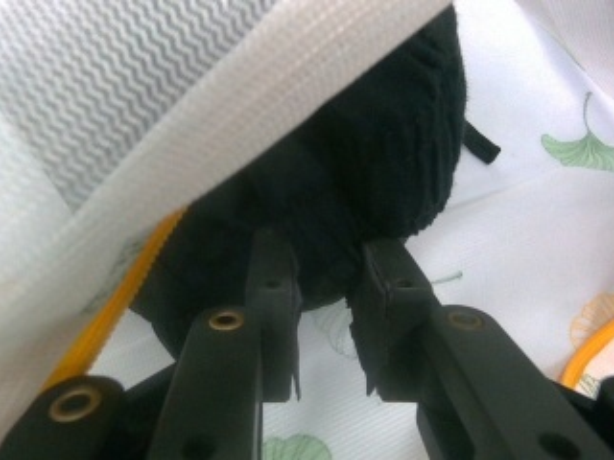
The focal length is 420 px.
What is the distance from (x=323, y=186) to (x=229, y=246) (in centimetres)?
2.6

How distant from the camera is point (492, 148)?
7.56 inches

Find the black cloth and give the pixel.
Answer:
[375, 163]

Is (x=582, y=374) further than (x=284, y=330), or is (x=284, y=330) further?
(x=582, y=374)

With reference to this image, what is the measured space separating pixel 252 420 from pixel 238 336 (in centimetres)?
1.7

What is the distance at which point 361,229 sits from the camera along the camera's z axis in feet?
0.328

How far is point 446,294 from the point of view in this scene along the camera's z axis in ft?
0.530

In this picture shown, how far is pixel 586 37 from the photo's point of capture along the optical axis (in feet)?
0.821

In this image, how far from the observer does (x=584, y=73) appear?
0.237m

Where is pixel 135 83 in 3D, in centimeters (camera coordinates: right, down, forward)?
(-2.8, -2.4, 6.5)

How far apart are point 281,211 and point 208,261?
2.1 centimetres

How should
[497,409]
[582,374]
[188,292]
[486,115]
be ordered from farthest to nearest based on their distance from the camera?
[486,115] > [582,374] > [188,292] > [497,409]

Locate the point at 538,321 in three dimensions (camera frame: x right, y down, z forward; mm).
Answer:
(91, 36, 170)

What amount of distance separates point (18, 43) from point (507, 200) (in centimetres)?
18.3

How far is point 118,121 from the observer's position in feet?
0.215

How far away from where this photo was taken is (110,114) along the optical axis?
0.214ft

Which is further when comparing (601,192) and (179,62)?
(601,192)

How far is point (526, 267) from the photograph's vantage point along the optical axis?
0.582ft
